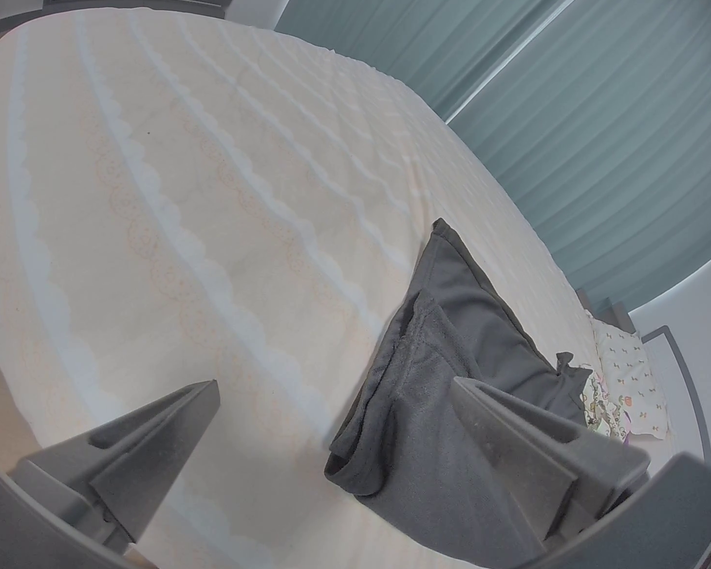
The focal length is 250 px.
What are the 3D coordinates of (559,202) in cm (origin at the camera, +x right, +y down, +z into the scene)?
(122.9, -45.3, 123.1)

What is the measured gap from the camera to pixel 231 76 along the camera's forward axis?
226 mm

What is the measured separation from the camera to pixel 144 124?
12.9cm

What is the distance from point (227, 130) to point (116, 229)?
136 millimetres

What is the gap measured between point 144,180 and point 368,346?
185 mm

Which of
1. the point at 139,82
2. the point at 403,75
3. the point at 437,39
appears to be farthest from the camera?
the point at 403,75

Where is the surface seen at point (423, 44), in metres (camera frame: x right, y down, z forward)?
(0.442, -1.401, 1.091)

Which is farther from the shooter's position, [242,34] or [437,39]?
[437,39]

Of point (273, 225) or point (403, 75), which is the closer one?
point (273, 225)

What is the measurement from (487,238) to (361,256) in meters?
0.366

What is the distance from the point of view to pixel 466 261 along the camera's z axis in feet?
0.967

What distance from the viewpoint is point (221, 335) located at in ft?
0.384

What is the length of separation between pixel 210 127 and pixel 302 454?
0.247 m

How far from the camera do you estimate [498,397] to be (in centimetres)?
7.6

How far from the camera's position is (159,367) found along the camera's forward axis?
93 millimetres

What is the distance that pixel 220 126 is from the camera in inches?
6.99

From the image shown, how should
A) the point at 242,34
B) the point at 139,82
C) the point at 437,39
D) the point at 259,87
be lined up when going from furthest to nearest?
the point at 437,39, the point at 242,34, the point at 259,87, the point at 139,82

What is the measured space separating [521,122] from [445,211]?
1.339 meters

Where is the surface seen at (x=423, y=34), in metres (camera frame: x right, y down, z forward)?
(0.447, -1.456, 1.053)

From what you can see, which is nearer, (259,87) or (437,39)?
(259,87)

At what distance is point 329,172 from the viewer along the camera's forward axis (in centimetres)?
24.2

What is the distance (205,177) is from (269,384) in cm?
14.2

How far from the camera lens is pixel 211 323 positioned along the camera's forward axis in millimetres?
116
